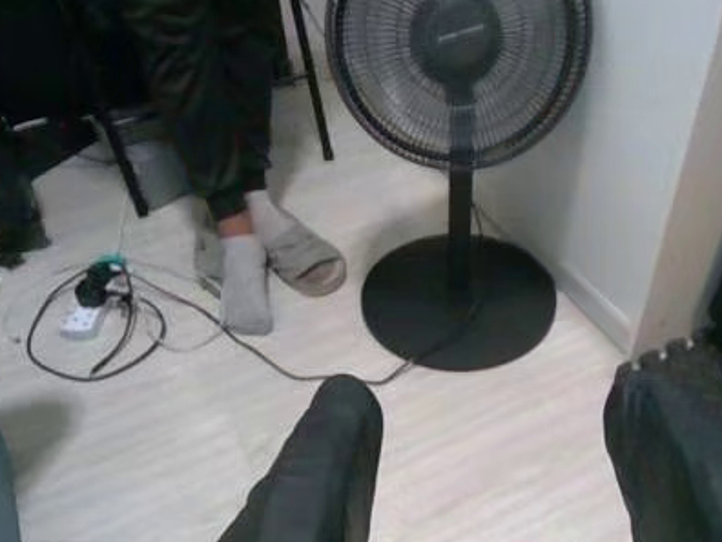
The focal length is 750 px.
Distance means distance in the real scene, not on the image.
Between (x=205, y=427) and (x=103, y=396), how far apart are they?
0.180 meters

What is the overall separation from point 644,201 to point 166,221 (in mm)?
899

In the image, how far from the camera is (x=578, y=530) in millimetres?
906

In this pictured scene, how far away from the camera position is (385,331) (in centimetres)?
118.6

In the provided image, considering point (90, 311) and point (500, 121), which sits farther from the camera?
point (90, 311)

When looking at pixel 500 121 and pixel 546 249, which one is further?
pixel 546 249

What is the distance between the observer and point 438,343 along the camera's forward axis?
1151 millimetres

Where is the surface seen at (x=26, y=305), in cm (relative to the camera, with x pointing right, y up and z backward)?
(-57.4, -6.3, -131.1)

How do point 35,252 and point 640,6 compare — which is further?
point 35,252

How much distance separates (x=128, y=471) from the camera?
103.2 cm

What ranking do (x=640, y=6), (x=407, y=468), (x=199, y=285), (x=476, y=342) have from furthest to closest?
(x=199, y=285) > (x=476, y=342) > (x=407, y=468) > (x=640, y=6)

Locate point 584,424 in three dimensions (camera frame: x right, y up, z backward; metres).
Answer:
(0.324, -0.222, -1.029)

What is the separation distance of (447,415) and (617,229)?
364mm

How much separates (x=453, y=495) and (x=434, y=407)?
15.1 cm

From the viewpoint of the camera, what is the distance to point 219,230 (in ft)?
4.139

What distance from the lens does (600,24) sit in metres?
0.933

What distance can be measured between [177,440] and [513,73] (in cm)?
68.5

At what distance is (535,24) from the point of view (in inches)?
36.65

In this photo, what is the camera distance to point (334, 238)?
139.9cm

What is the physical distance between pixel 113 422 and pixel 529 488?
0.613 metres

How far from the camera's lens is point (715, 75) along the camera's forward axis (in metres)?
0.811

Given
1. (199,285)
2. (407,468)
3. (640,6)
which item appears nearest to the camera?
(640,6)

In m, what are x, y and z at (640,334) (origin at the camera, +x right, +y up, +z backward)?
(0.422, -0.096, -1.074)
